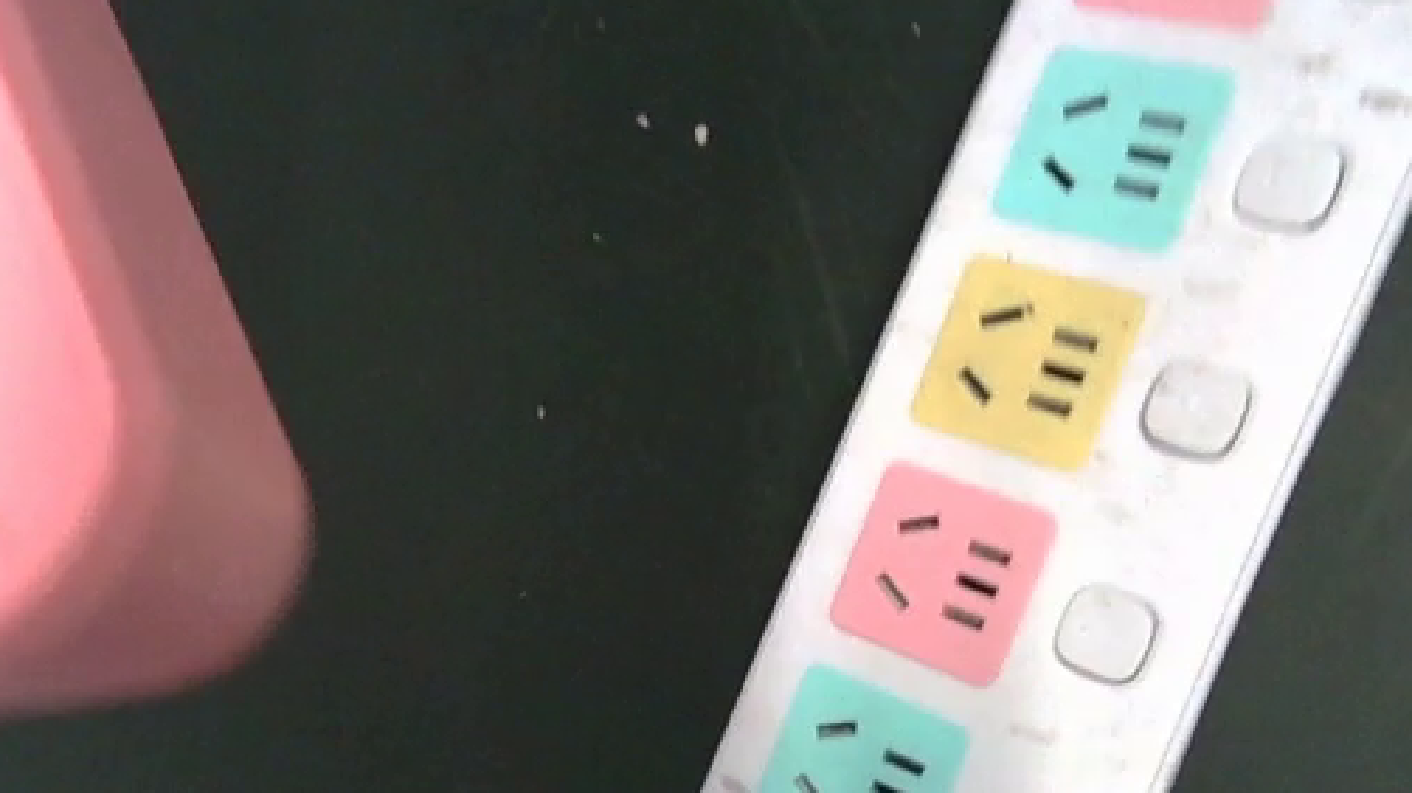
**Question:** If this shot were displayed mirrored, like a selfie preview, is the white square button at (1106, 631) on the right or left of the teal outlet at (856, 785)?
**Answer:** left

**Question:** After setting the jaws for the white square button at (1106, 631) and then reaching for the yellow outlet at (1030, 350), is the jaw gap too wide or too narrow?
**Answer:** too narrow

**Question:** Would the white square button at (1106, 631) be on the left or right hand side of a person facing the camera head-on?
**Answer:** left

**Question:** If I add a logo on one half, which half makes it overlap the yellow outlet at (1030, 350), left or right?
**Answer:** right

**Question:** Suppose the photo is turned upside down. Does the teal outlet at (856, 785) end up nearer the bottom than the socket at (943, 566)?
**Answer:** no

